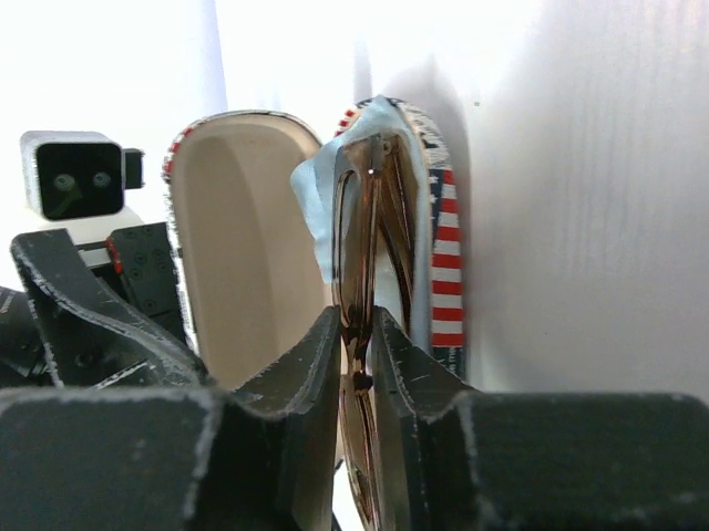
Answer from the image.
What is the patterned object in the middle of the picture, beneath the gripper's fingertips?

It is an open eyeglass case.

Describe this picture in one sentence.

A black two-fingered gripper holds a pair of brown glasses over an open case with a light blue cloth in it, on a pale surface.

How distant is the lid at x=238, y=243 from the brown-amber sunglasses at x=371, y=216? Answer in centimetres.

4.7

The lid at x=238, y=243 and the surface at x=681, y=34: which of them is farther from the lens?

lid at x=238, y=243

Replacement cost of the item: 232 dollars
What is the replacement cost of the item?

The replacement cost is 232 dollars.

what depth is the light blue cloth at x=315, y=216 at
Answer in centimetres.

15.1

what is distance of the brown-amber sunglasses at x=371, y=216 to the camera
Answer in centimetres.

12.9

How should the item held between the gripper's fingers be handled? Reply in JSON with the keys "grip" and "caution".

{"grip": "gentle, by the frame or folded arms", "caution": "avoid squeezing hard, bending the arms or scratching the lenses"}

